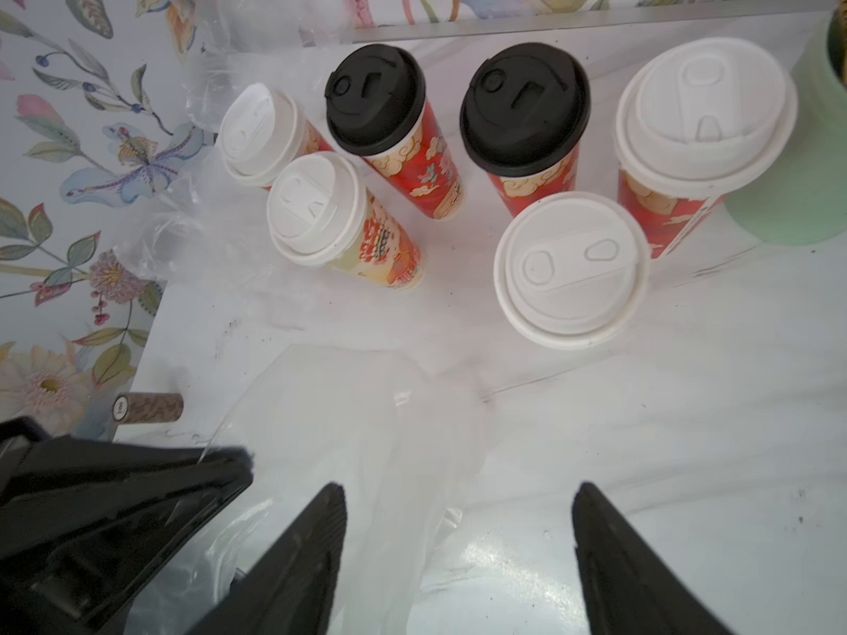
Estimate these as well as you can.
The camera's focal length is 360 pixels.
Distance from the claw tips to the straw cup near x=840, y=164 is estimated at 31 cm.
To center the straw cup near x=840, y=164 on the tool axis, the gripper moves 24 cm to the right and 6 cm up.
